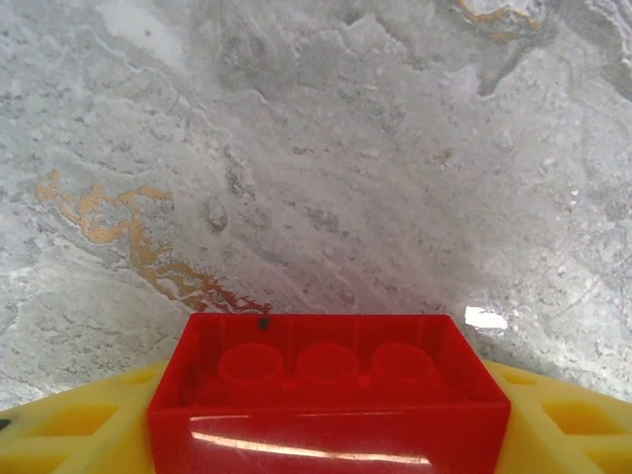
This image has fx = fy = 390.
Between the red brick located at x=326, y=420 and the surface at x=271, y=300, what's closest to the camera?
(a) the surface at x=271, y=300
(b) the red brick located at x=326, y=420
b
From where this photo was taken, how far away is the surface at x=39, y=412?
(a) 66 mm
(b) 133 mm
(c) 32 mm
a
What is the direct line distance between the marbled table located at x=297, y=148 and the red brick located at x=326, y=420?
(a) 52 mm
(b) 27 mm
a
